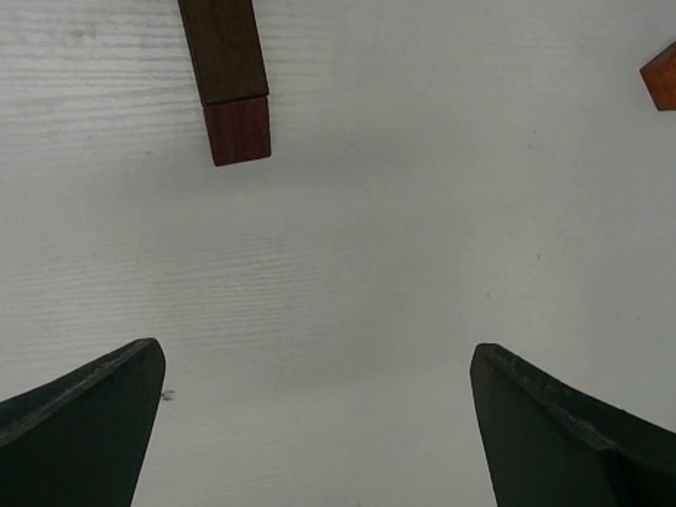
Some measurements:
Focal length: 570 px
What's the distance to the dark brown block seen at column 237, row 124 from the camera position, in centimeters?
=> ~26.8 cm.
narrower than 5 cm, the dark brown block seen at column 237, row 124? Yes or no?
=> Yes.
